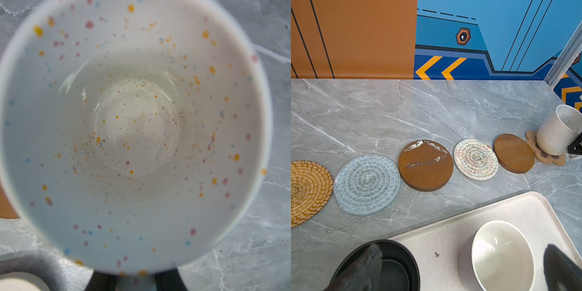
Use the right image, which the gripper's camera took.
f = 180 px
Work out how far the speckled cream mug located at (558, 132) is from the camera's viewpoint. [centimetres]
~41.5 cm
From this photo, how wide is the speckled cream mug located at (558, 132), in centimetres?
~7.5 cm
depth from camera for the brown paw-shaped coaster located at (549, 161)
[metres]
~0.476 m
